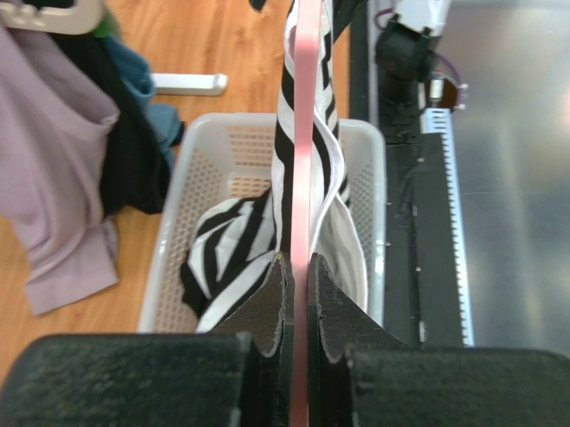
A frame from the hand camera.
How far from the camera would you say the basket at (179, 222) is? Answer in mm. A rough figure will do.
about 496mm

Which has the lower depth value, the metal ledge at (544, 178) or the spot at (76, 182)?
the spot at (76, 182)

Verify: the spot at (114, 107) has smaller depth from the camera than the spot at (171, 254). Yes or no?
yes

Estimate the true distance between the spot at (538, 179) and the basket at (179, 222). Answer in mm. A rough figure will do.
about 532mm

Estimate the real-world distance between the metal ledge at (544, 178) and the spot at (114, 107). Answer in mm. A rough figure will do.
about 597mm

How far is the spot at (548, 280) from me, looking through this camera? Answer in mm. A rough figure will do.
about 510mm

